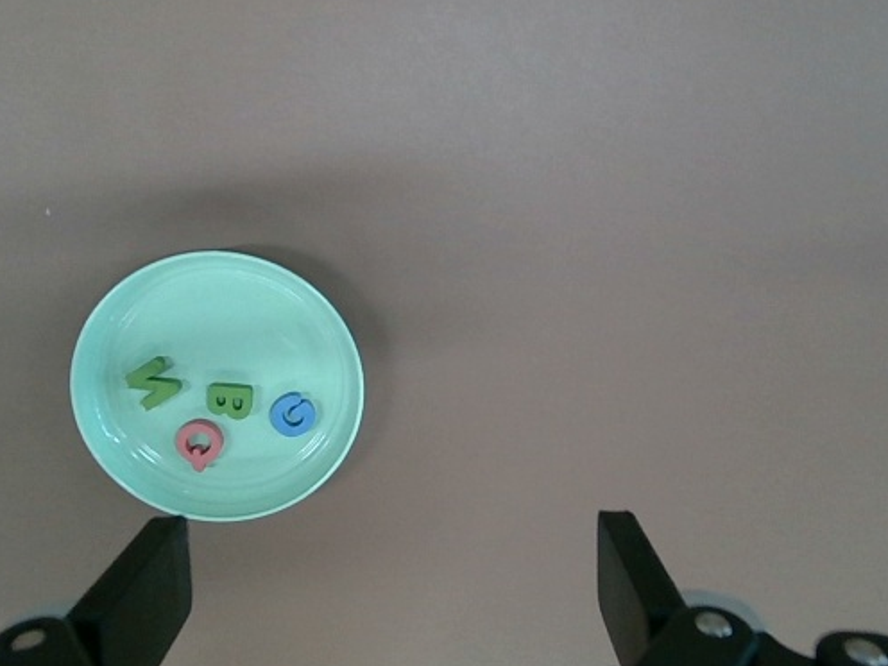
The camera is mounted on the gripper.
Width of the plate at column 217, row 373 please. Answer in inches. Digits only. 7.8
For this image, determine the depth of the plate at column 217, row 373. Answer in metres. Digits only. 0.497
